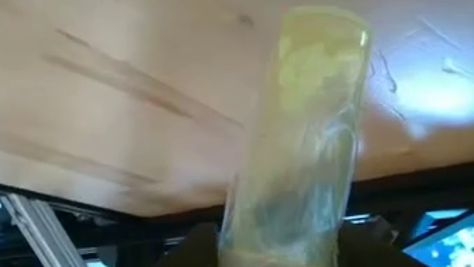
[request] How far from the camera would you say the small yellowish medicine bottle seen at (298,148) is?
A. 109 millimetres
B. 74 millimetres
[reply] A. 109 millimetres
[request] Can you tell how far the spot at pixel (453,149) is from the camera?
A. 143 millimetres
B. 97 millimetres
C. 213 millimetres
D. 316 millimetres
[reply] C. 213 millimetres
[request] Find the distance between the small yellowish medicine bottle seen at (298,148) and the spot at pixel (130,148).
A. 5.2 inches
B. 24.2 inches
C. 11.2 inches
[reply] A. 5.2 inches
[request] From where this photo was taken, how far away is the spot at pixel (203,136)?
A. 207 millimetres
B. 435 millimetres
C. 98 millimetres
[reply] A. 207 millimetres
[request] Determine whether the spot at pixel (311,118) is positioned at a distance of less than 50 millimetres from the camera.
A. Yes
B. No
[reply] B. No
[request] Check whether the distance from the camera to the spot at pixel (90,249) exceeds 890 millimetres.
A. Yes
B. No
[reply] B. No
